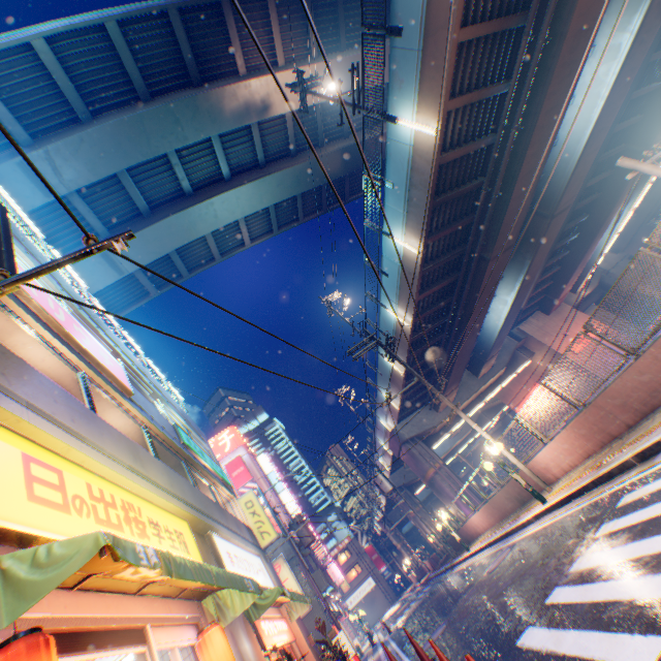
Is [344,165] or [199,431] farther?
[344,165]

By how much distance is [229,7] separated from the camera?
17812mm

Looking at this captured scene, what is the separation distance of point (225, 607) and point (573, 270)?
35.2 metres

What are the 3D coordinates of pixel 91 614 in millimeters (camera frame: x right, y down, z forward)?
(-2719, 3223, 3758)

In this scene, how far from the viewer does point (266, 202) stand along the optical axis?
24219mm

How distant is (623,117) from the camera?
2078 cm

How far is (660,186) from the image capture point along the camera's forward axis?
38250mm

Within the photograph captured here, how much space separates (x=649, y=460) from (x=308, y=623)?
78.4ft

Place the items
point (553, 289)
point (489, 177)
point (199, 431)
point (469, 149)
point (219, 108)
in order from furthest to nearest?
point (553, 289) > point (219, 108) > point (199, 431) > point (489, 177) > point (469, 149)

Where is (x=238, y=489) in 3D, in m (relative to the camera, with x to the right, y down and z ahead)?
(-13.22, 22.67, 47.25)

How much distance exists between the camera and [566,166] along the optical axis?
54.1 feet

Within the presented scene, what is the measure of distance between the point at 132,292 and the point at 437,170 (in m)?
21.8

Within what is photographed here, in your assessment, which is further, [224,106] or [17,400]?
[224,106]

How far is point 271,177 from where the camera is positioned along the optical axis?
2325 centimetres

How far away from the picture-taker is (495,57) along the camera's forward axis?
11.1m

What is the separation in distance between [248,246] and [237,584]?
81.6 ft

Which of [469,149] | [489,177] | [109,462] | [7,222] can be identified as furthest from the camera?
[489,177]

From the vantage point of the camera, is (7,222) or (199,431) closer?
(7,222)

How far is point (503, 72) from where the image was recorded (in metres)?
11.6

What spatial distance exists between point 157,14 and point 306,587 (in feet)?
115

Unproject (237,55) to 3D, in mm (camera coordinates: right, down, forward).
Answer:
(-5396, -15889, 19078)

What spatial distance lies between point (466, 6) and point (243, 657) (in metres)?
17.2

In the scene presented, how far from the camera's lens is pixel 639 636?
9.77 feet
